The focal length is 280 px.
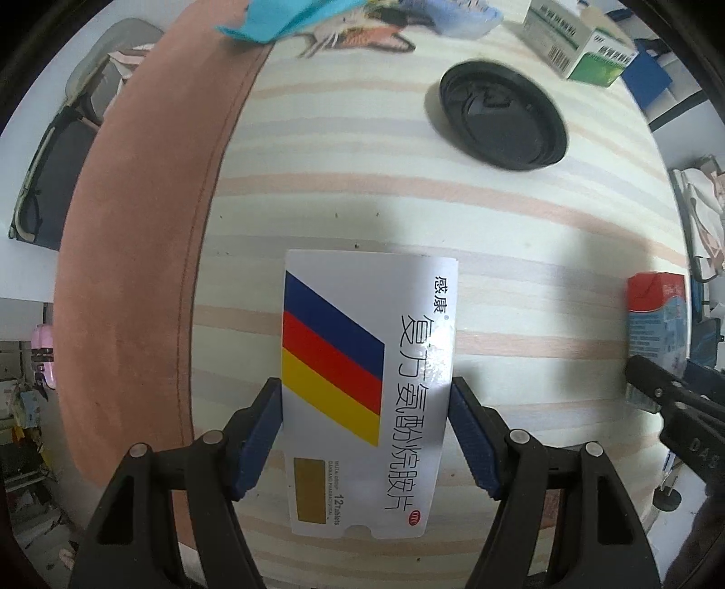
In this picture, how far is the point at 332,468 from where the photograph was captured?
0.329 ft

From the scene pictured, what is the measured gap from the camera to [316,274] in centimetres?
10.4

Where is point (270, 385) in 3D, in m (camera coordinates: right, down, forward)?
(-0.037, 0.030, 0.100)

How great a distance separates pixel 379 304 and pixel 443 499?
0.178 metres

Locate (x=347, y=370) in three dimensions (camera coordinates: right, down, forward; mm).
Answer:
(-7, 23, 102)

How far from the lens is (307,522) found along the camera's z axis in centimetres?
9.9

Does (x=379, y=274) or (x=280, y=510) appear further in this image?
(x=280, y=510)

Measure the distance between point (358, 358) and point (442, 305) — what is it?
0.124 feet

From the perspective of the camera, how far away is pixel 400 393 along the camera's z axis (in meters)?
0.102

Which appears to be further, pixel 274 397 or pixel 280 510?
pixel 280 510

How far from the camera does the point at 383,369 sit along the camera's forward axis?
10.3 centimetres

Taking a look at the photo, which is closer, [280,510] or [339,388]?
[339,388]

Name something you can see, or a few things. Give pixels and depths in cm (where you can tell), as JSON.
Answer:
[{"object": "black round lid", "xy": [503, 115]}, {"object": "green-and-white box", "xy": [579, 41]}, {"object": "white medicine box", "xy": [367, 389], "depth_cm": 10.2}, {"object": "striped tablecloth", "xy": [453, 217]}]

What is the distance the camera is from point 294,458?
0.333 ft

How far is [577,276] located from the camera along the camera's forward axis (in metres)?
0.178

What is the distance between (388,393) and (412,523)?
70 millimetres

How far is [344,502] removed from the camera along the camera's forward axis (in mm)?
100
